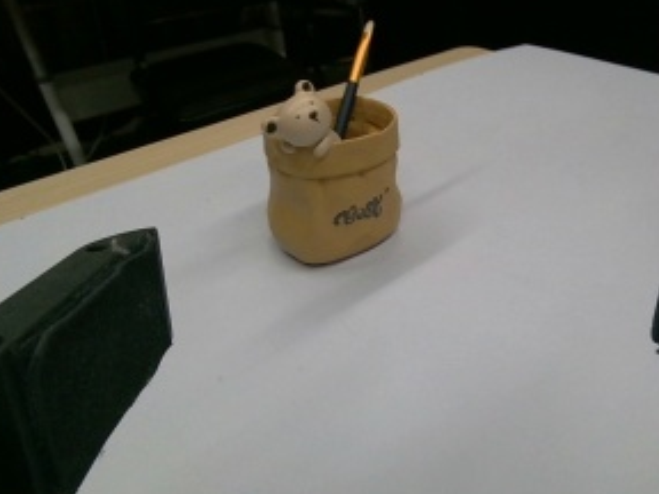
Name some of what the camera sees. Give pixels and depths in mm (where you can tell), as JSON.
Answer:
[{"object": "small tan pouch-shaped pot", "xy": [335, 188], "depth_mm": 274}, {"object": "dark pencil", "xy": [351, 78]}]

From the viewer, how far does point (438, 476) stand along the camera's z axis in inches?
7.64

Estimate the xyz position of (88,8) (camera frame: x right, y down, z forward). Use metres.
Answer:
(-0.747, -0.746, 1.613)

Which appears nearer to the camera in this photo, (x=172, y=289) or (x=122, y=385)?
(x=122, y=385)

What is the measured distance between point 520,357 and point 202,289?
180 mm

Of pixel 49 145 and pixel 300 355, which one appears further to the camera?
pixel 49 145

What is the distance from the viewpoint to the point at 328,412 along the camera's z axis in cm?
22.3

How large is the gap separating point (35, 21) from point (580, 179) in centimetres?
168.5

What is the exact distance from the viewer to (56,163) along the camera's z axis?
182.8 cm

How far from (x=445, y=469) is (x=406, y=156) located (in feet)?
0.878

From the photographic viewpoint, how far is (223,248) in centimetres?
32.9

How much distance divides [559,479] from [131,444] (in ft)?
0.584

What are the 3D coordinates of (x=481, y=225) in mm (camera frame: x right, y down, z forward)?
(102, -15, 323)

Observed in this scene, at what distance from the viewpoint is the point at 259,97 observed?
1.205 m

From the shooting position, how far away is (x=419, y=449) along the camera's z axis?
204 mm

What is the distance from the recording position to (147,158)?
48.4 cm

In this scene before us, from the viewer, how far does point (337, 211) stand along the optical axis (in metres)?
0.281

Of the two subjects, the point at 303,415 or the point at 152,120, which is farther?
the point at 152,120
